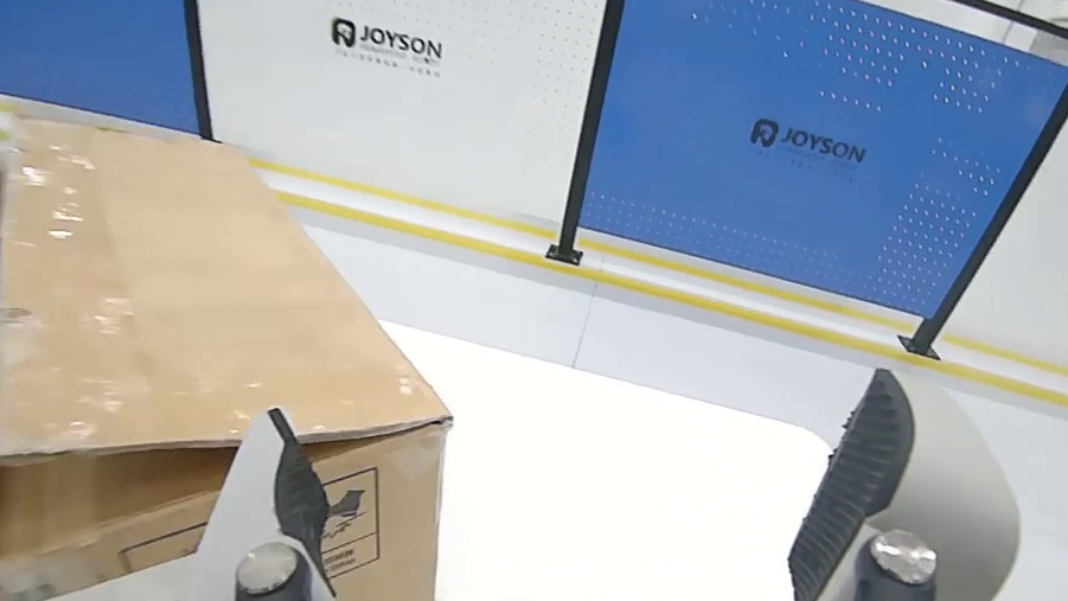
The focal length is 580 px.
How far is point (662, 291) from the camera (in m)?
2.096
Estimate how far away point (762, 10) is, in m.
1.765
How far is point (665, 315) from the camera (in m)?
1.988
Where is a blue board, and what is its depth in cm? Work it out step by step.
Location: (807, 135)
Endpoints: (609, 83), (1006, 188)
Size in the image = √((1006 - 609)² + (188 - 83)²) = 411 px
Physical size ≈ 141.7 cm
Depth = focal length × physical size / size in the image = 580 × 141.7 / 411 = 200.0 cm
